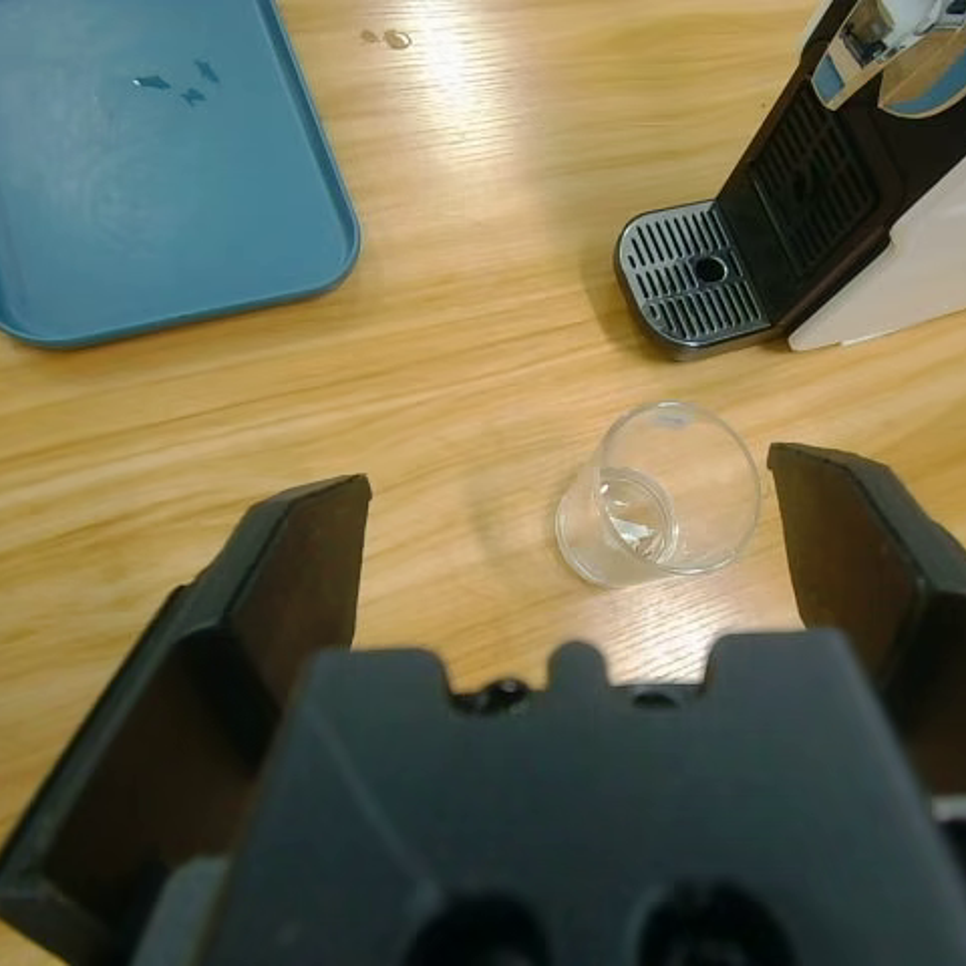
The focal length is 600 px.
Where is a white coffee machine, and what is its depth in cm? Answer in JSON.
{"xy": [944, 141], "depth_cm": 22.0}
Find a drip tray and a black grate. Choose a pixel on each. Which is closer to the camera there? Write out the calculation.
Drip tray: pixel (681, 272), depth ≈ 32.8 cm
Black grate: pixel (816, 186), depth ≈ 27.9 cm
Compare the depths: 27.9 < 32.8
Closer: black grate
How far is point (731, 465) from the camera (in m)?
0.262
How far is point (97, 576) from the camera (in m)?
0.254
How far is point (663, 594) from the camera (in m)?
0.311
